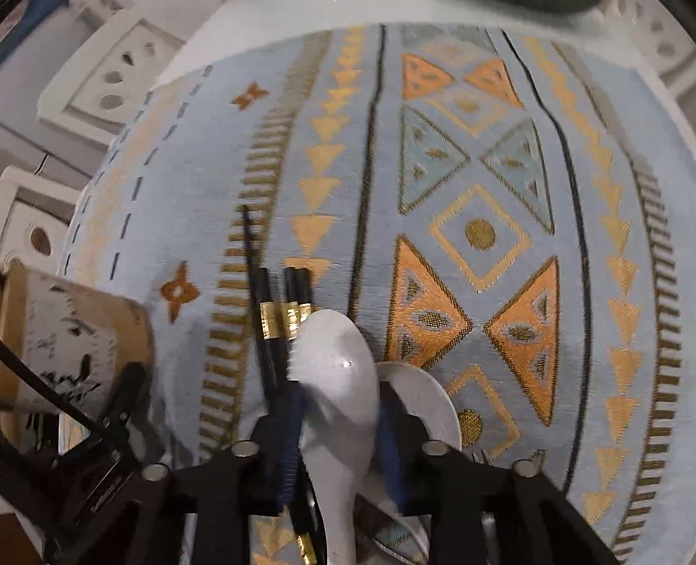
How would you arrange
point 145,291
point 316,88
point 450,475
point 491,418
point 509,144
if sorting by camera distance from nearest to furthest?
point 450,475 → point 491,418 → point 509,144 → point 145,291 → point 316,88

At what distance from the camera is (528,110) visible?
0.167m

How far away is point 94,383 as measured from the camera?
13.3 centimetres

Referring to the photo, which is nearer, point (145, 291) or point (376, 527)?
point (376, 527)

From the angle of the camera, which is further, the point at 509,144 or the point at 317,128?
the point at 317,128

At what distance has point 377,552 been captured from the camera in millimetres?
116

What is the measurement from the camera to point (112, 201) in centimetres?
25.5

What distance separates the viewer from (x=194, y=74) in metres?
0.310

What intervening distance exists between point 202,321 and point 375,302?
0.369 ft

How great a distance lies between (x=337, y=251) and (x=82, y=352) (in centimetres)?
16.8

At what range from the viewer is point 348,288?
162 mm

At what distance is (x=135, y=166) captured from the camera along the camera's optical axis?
0.865 feet

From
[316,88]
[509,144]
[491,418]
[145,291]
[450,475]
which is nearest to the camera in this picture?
[450,475]

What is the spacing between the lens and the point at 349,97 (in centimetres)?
20.8

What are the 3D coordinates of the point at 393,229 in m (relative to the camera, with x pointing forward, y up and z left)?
(0.165, 0.029, -0.025)

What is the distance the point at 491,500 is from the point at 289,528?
5.26 inches

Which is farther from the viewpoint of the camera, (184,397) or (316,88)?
(316,88)

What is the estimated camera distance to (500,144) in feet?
0.530

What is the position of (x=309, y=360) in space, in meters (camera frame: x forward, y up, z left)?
(0.120, -0.032, 0.016)

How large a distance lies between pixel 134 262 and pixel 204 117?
0.540ft

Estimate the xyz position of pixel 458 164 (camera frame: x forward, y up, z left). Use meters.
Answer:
(0.166, 0.073, -0.067)

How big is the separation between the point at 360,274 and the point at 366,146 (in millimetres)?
87

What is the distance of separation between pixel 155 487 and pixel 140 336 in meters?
0.162
